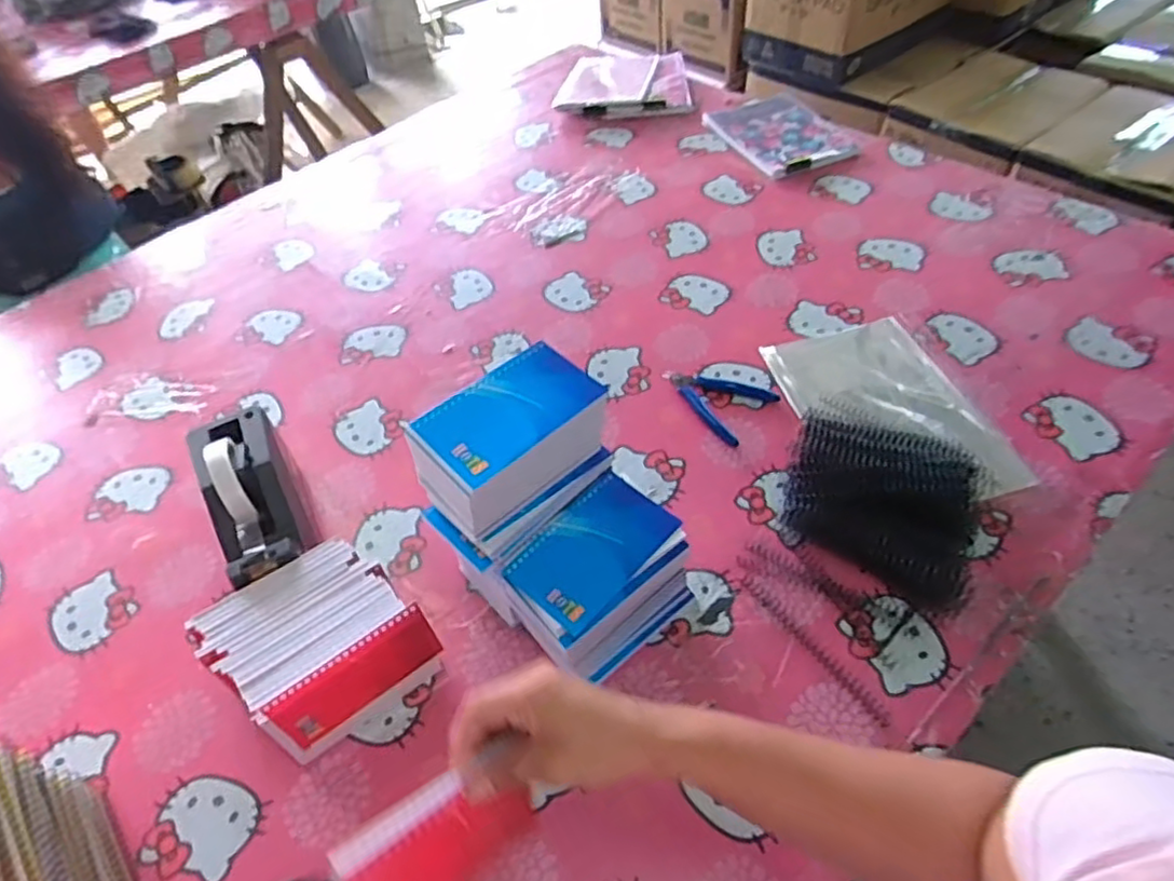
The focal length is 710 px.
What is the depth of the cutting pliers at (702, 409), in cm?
77.4
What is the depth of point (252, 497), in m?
0.632
